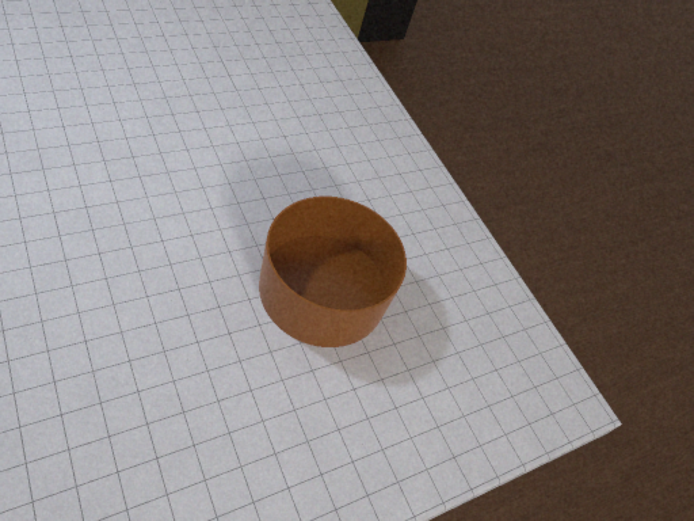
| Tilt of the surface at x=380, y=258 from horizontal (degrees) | 88 |
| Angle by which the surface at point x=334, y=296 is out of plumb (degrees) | 90 |
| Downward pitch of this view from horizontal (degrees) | 51 |
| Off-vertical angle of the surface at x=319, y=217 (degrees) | 1 |
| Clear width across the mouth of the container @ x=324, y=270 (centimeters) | 13.0 |
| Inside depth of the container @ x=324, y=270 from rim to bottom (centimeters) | 6.0 |
